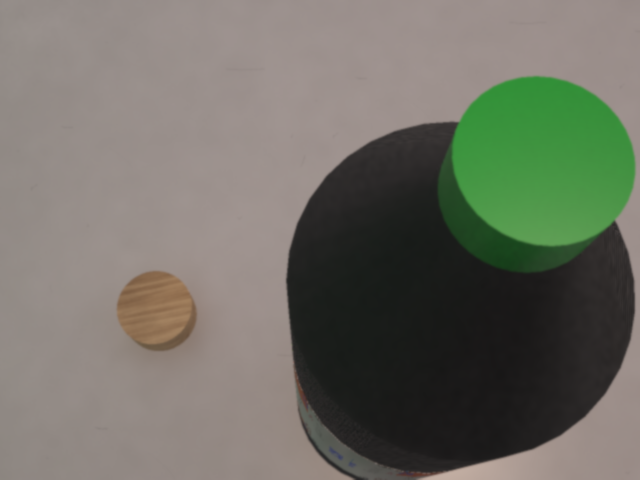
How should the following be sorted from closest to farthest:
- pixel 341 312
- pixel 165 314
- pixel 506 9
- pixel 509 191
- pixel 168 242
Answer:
pixel 509 191 < pixel 341 312 < pixel 165 314 < pixel 168 242 < pixel 506 9

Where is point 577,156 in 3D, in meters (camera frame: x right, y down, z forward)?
(0.042, -0.014, 0.138)

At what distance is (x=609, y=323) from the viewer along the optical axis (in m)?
0.188

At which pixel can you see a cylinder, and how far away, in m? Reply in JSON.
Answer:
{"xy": [157, 311], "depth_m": 0.425}

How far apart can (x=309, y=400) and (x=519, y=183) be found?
147 millimetres

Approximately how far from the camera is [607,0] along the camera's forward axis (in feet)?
1.664

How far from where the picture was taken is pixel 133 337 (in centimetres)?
42.1

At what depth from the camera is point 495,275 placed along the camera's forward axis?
15.2 centimetres

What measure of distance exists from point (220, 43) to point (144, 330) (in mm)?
178

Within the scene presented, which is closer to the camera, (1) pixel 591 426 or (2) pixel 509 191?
(2) pixel 509 191

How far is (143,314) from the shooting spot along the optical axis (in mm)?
425

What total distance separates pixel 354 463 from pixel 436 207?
18.7 cm

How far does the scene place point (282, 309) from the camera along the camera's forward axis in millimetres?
447

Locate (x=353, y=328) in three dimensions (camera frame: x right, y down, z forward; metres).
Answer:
(0.007, 0.020, 0.187)

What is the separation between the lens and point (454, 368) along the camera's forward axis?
0.176 m

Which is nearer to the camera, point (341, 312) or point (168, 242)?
point (341, 312)

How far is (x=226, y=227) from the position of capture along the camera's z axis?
0.461 metres

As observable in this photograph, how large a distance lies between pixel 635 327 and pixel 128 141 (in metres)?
0.294
